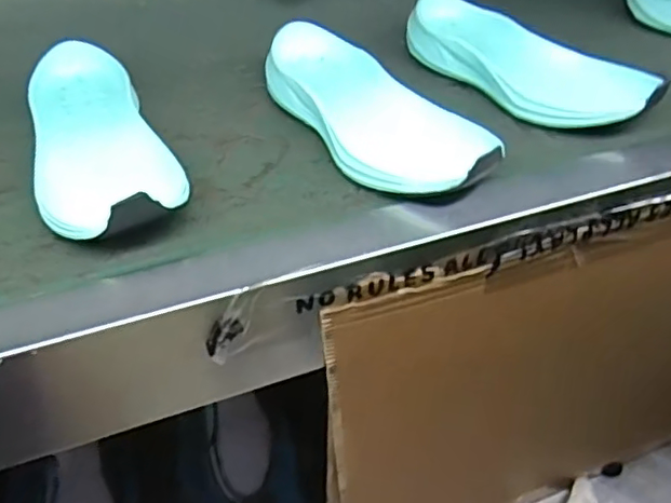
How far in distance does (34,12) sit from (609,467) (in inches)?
30.27

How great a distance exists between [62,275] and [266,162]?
15.6cm

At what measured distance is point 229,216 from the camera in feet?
1.37

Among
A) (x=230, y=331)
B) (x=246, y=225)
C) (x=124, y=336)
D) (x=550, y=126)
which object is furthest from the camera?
(x=124, y=336)

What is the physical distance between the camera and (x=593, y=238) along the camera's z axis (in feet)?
1.42

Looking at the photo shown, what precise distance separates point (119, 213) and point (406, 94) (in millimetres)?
218

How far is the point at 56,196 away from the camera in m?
0.40

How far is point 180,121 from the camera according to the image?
505 millimetres

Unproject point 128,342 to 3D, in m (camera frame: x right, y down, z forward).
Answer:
(-0.208, 0.091, 0.646)

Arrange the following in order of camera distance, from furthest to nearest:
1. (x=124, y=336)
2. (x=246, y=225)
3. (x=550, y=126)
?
(x=124, y=336), (x=550, y=126), (x=246, y=225)

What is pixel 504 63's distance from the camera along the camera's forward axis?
0.50 metres

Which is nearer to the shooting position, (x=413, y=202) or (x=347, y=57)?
(x=413, y=202)

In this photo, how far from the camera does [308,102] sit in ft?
1.54

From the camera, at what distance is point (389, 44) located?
60.1 centimetres

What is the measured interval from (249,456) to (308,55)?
0.48 m

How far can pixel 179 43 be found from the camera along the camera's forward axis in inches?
24.30

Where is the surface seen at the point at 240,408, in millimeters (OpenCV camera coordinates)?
(-112, 186, 763)

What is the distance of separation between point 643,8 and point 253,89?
0.37m

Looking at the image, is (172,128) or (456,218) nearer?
(456,218)

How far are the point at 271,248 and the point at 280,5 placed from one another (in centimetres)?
38.2

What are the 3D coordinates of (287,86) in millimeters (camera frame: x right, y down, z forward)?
(-36, -123, 481)

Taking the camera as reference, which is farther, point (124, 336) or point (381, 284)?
point (124, 336)

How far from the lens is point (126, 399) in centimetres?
62.1
